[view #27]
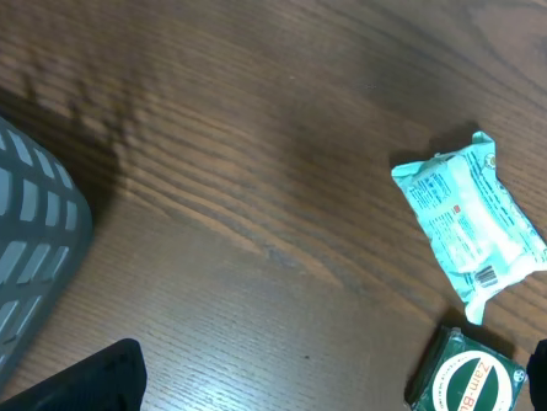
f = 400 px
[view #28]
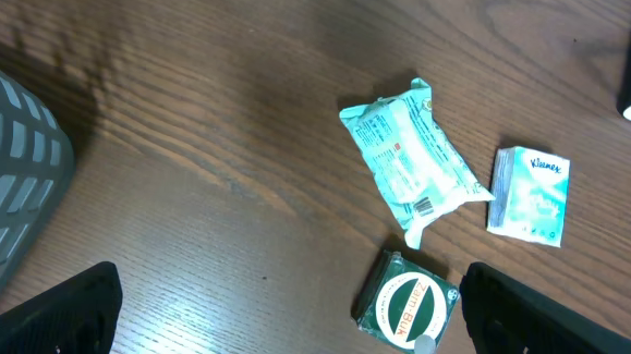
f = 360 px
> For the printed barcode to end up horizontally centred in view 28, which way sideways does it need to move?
left
